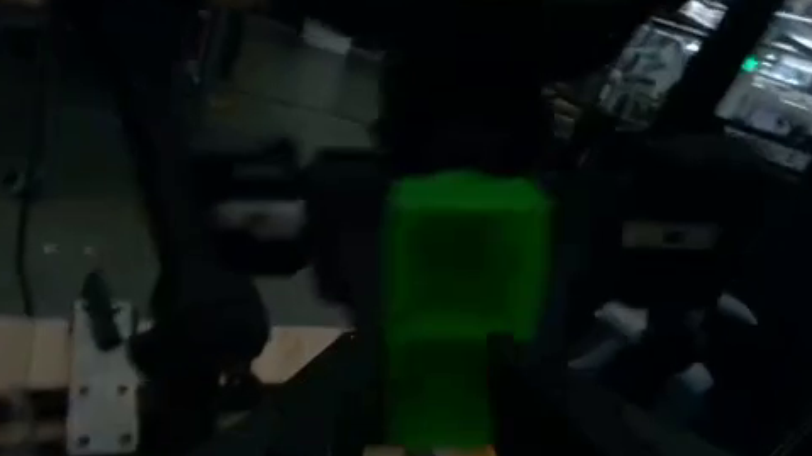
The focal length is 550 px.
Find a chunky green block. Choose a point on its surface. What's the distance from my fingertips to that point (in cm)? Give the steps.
Where the fingertips would meet: pixel (433, 362), depth ≈ 11.0 cm
Chunky green block: pixel (470, 217), depth ≈ 10.0 cm
Forward = object depth - fingertip depth = 10.0 - 11.0 = -1.0 cm
Right of the fingertips ≈ 0.6 cm
Down from the fingertips ≈ -2.8 cm
Straight-line distance = sqrt(forward^2 + right^2 + down^2) = sqrt((-1.0)^2 + 0.6^2 + (-2.8)^2) = 3.0 cm
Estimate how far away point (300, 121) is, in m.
3.953
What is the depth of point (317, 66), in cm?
500.6
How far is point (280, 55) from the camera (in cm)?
493.1
